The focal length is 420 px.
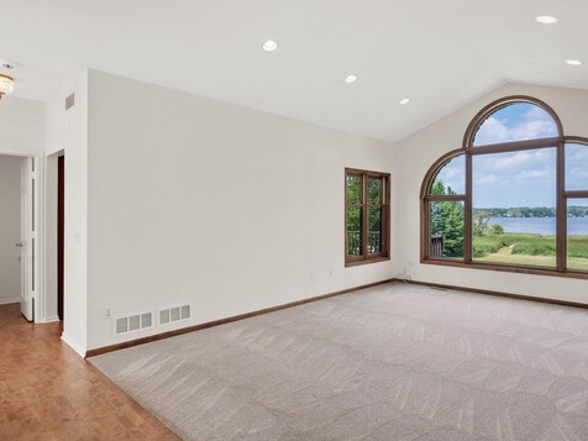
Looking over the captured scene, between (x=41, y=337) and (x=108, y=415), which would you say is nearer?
(x=108, y=415)

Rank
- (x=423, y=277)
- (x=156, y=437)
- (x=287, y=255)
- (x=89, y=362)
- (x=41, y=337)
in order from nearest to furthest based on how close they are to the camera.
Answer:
(x=156, y=437), (x=89, y=362), (x=41, y=337), (x=287, y=255), (x=423, y=277)

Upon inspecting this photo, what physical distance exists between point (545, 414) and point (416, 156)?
5.49m

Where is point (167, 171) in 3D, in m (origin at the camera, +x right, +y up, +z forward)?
(-1.37, 0.54, 4.65)

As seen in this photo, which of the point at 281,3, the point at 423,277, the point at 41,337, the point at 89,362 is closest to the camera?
the point at 281,3

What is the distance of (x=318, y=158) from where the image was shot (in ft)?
21.1

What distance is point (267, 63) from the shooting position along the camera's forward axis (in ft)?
14.5

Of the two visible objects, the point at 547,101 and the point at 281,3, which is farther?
the point at 547,101

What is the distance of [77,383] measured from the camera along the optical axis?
352cm

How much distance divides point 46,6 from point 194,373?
3.07 m

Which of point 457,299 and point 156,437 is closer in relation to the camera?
point 156,437

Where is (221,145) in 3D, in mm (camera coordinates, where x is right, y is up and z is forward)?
(-870, 921, 5135)

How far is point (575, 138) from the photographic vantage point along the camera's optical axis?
5748 millimetres

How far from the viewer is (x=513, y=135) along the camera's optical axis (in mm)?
6470

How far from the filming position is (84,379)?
359 cm

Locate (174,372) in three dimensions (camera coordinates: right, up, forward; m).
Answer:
(-1.01, -1.30, 3.66)

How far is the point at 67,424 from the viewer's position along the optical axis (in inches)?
112

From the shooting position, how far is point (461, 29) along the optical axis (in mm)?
4023

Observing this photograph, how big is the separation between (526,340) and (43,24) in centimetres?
539

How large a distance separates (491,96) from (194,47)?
487 cm

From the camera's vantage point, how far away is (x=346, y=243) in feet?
23.0

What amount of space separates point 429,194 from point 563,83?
278cm

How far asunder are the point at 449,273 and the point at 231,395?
5127mm
